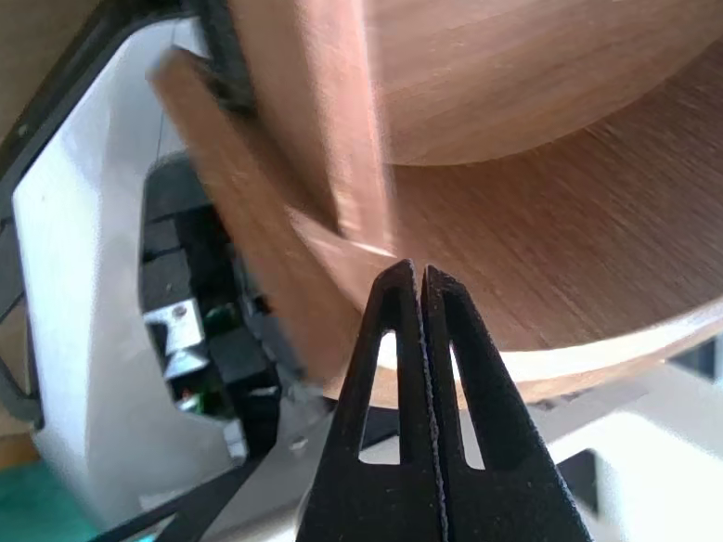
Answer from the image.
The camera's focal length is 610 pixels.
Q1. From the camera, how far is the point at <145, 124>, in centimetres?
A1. 42.6

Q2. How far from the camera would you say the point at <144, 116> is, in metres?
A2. 0.423

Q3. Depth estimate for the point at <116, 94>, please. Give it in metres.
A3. 0.406

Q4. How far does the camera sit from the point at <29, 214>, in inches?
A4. 17.0

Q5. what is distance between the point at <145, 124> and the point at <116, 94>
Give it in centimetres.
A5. 2.8

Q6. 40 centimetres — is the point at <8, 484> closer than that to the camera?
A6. Nope.

